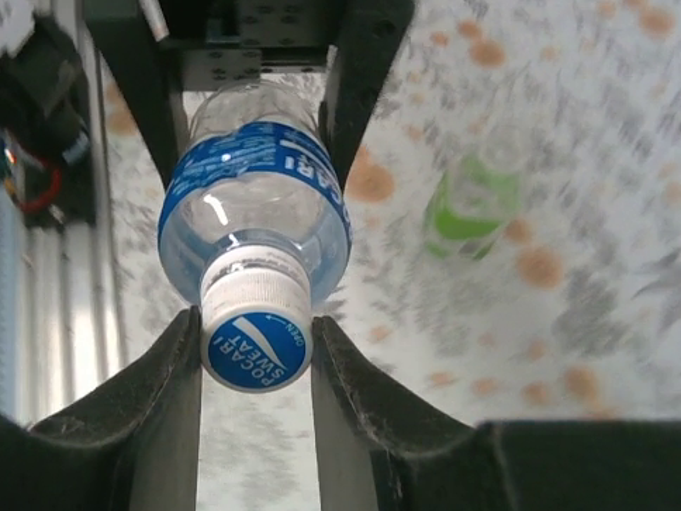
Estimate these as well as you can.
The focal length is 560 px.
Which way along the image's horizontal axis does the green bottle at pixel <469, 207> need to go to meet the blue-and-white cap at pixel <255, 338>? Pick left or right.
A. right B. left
B.
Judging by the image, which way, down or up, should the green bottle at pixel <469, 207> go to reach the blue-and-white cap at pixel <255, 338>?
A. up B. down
B.
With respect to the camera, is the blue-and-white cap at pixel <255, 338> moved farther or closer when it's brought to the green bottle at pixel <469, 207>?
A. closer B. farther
B.
